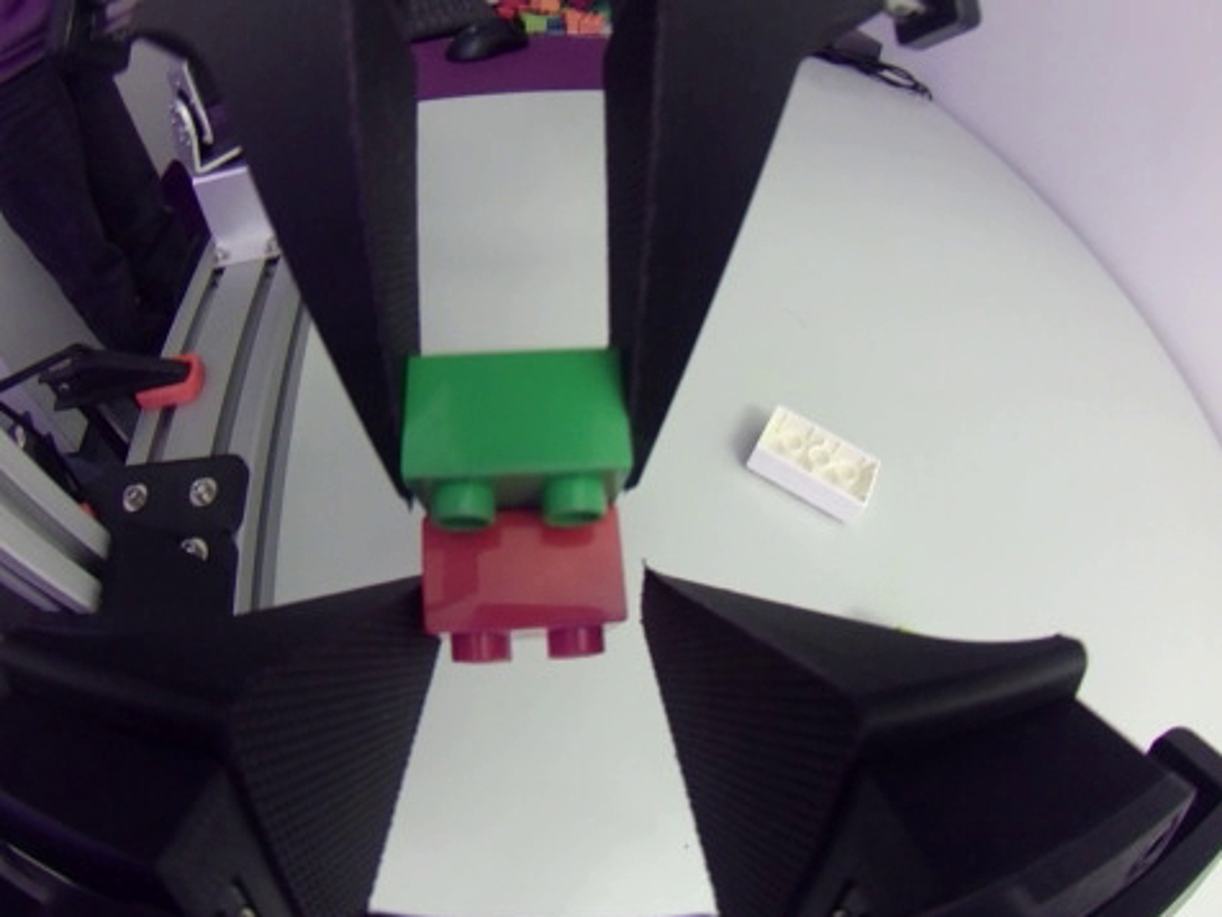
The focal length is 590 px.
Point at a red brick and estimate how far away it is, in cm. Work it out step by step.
Location: (522, 589)
Edge pixels: (421, 589), (623, 577)
Size in pixels = sqrt((623 - 421)^2 + (589 - 577)^2) = 202 px
True size: about 3.1 cm
Depth = focal length * true size / size in pixels = 590 * 3.1 / 202 = 9.1 cm
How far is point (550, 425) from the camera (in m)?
0.080
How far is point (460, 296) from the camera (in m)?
0.361
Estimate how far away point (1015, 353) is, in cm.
35.4
